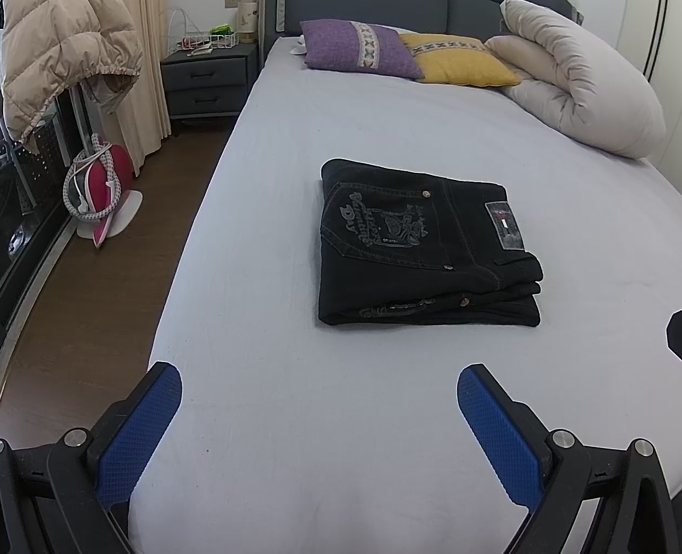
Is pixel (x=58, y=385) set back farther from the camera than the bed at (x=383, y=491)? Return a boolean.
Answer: true
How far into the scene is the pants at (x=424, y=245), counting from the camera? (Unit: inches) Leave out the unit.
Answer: 17.4
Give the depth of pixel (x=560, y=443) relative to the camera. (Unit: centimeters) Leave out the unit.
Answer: 6.3
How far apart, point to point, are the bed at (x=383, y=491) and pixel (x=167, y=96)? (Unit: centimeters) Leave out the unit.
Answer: 213.4
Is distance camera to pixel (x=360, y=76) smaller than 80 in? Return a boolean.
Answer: true
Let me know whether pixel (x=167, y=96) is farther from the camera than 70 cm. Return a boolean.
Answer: true
